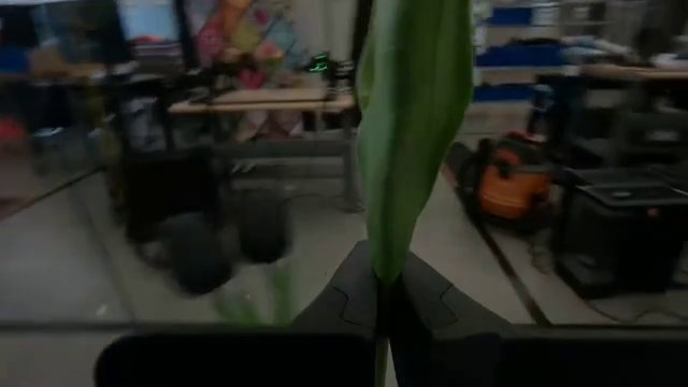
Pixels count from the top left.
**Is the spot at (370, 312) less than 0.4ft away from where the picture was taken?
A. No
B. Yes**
B. Yes

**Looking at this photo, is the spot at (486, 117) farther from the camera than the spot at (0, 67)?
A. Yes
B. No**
A. Yes

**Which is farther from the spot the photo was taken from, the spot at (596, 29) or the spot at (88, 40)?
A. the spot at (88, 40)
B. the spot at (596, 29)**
B. the spot at (596, 29)

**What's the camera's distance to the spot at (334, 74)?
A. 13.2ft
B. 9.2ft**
B. 9.2ft

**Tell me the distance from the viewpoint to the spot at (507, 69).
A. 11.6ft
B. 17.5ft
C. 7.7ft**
A. 11.6ft

